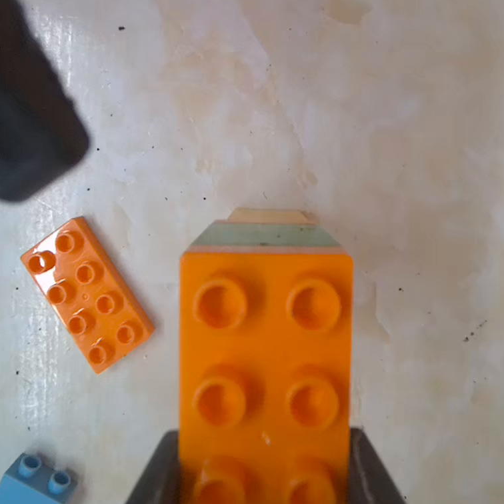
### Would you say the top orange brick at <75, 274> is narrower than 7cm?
Yes

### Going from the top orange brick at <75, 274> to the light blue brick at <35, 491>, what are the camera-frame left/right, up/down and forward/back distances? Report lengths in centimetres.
2.0cm to the left, 9.5cm down and 0.1cm forward

